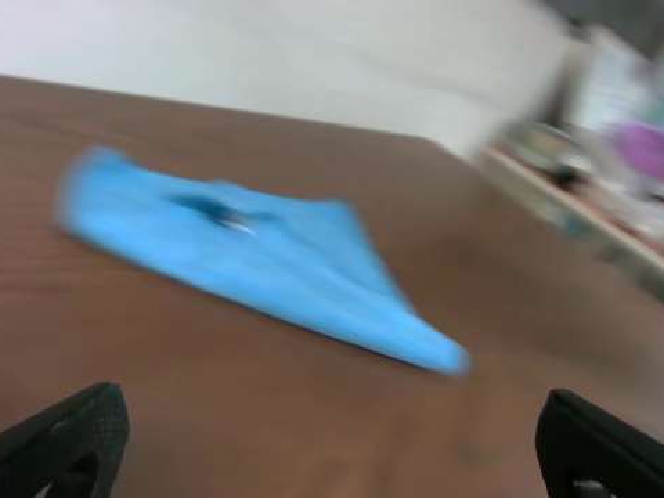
### What is the projected distance from the fingertips to the cloth seen at (274,251) along the approach direction, in inches?
12.4 inches

### Please say if the cloth seen at (274,251) is on the left or right of the tool.
Left

